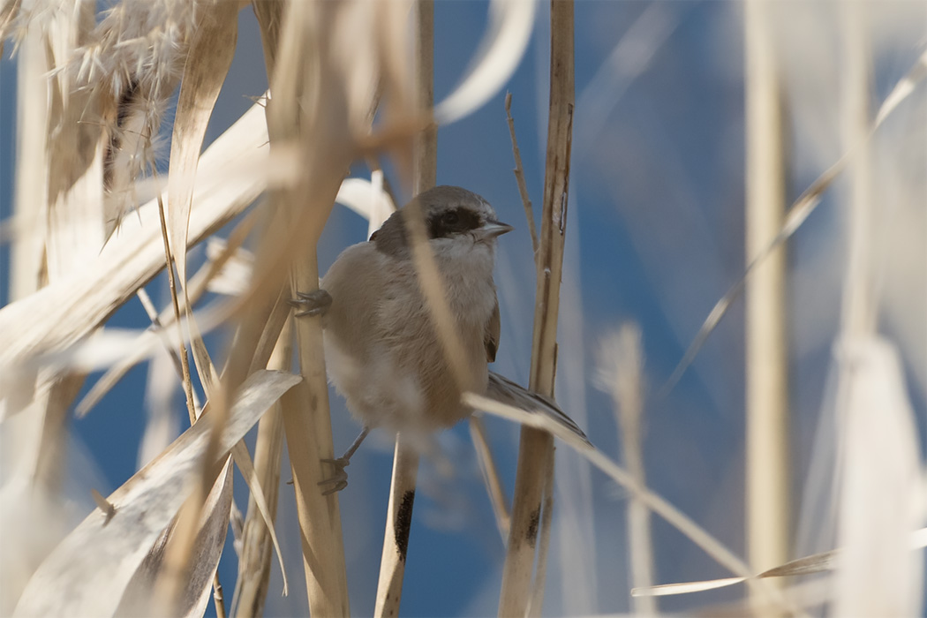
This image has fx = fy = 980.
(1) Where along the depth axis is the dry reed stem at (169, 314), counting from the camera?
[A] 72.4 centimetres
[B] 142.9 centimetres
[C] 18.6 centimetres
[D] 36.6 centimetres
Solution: [C]
